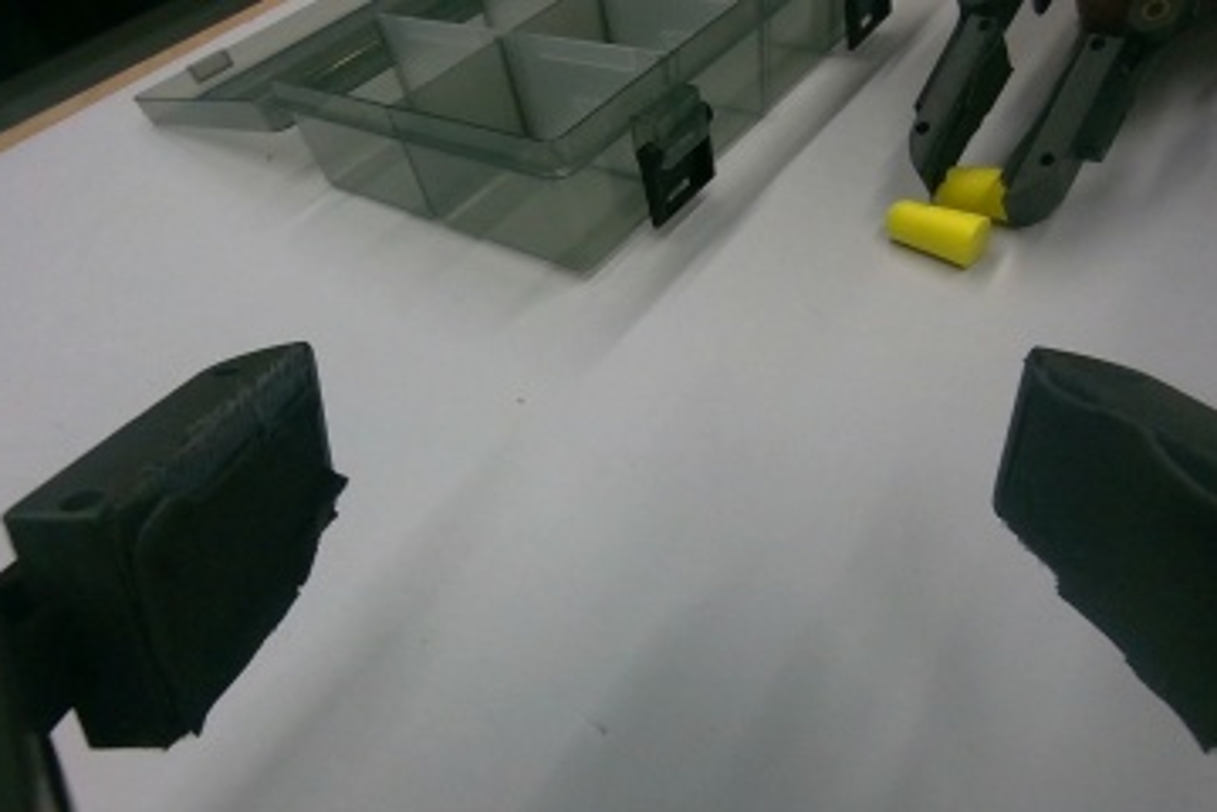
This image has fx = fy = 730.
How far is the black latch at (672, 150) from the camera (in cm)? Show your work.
Real span: about 3.2 cm
Opposite edges: (672, 93), (672, 214)
Apparent span = 214 - 93 = 121 px
Distance from the camera = focal length * real span / apparent span = 730 * 3.2 / 121 = 19.3 cm
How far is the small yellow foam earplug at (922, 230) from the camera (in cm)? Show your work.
Real span: about 2.4 cm
Opposite edges: (885, 222), (984, 243)
Apparent span = sqrt((984 - 885)^2 + (243 - 222)^2) = 101 px
Distance from the camera = focal length * real span / apparent span = 730 * 2.4 / 101 = 17.3 cm
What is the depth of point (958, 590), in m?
0.13
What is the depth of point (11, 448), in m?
0.20
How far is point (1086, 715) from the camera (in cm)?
11.3
